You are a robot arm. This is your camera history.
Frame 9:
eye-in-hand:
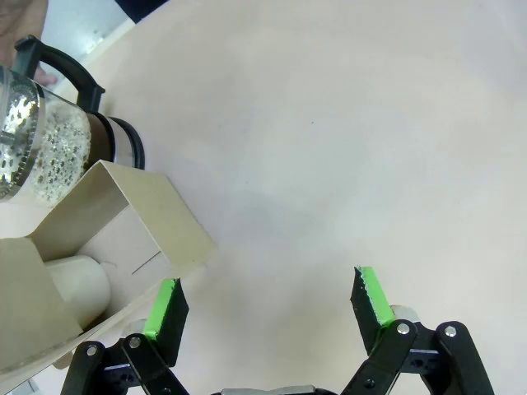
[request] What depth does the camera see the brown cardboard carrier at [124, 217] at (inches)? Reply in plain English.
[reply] Looking through the camera, the brown cardboard carrier at [124, 217] is about 10.3 in away.
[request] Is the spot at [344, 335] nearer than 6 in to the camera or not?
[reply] No
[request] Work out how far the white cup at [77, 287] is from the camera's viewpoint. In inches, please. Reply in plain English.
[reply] The distance between the lens and the white cup at [77, 287] is 8.2 in.
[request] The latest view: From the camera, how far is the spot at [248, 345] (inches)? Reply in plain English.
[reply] Along the camera's viewing axis, the spot at [248, 345] is 9.4 in out.
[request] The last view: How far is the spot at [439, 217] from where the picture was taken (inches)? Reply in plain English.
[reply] The spot at [439, 217] has a depth from the camera of 8.7 in.
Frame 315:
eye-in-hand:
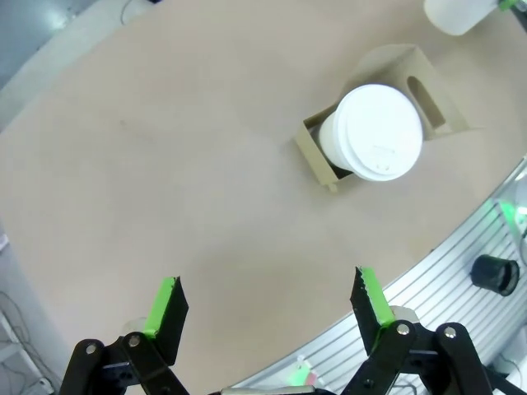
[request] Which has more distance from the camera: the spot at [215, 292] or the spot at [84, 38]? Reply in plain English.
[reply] Ranking the spot at [84, 38] and the spot at [215, 292] by depth, the farther comes out as the spot at [84, 38].
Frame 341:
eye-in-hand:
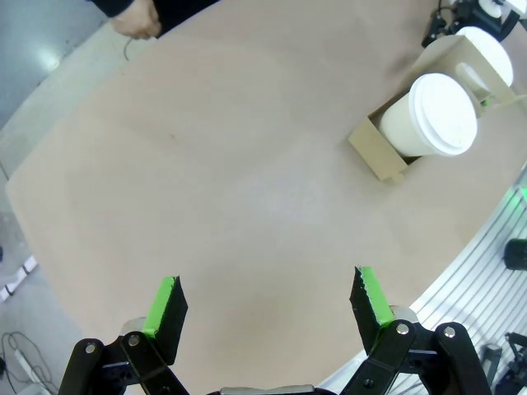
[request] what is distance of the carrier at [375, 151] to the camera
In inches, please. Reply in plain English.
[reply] The camera sees the carrier at [375, 151] at a depth of 14.9 in.
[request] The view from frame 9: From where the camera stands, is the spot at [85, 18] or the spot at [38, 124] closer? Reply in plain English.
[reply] For the spot at [85, 18] versus the spot at [38, 124], closer to the camera is the spot at [38, 124].
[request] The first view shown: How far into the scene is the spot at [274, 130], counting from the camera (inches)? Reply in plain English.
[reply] The spot at [274, 130] is at a depth of 9.7 in.
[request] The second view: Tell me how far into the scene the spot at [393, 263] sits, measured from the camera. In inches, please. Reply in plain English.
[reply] The estimated depth of the spot at [393, 263] from the camera is 16.9 in.
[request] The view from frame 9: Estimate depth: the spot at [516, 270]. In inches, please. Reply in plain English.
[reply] The distance between the lens and the spot at [516, 270] is 8.0 in.
